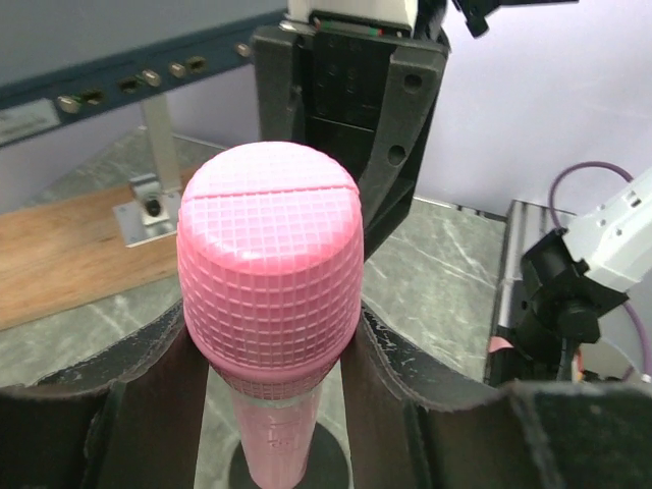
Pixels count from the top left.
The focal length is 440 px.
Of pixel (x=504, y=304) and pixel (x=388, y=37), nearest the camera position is pixel (x=388, y=37).
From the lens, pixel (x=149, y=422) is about 3 inches away.
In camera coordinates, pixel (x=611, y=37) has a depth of 22 inches.
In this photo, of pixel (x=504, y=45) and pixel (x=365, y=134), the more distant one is pixel (x=504, y=45).
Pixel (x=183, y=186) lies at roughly 27 inches from the camera.
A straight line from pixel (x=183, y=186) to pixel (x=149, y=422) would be 26 inches long.
